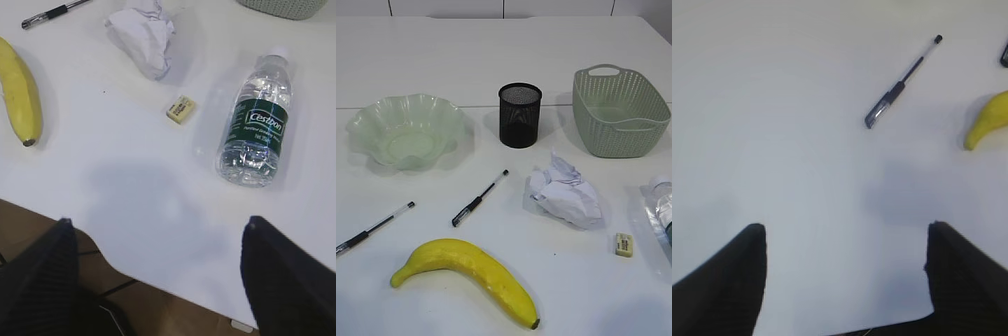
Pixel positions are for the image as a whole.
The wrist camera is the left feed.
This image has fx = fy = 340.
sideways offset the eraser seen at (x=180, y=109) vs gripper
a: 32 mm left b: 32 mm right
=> b
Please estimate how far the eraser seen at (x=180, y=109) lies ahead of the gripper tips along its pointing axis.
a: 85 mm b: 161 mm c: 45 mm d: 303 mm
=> d
